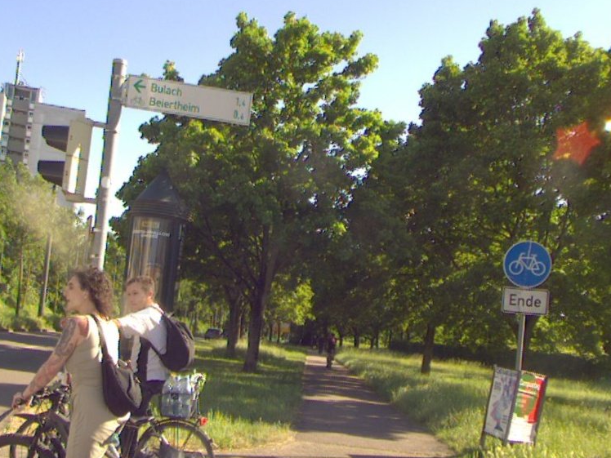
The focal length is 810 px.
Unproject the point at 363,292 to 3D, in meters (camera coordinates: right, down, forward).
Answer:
(2.29, 2.47, 32.43)

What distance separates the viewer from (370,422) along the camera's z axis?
1415cm

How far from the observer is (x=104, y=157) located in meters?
6.23

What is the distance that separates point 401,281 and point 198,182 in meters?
10.7

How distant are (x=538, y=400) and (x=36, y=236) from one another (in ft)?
122

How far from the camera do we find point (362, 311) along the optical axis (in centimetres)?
3772

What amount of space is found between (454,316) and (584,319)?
424 cm

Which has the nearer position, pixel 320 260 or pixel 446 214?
pixel 320 260

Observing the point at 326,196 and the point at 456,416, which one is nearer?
the point at 456,416

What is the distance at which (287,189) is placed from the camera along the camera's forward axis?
24.2 meters

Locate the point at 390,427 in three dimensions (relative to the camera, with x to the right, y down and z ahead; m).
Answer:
(1.43, 3.26, 13.67)

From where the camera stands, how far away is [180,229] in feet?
69.6

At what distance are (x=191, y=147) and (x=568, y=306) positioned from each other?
38.5ft

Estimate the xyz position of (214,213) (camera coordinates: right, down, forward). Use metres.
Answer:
(-2.68, -0.42, 23.44)

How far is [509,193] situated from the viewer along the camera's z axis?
3027 centimetres

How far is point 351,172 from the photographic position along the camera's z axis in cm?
2700

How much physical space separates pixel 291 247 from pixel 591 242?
8.97m

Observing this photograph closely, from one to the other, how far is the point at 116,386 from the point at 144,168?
851 inches

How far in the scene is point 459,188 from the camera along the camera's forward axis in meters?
27.8

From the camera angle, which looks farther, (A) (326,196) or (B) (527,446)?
(A) (326,196)

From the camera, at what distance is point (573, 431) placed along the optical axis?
482 inches

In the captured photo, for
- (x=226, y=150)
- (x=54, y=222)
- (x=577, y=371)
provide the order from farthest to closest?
(x=577, y=371), (x=54, y=222), (x=226, y=150)

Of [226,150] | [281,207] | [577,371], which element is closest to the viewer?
[226,150]
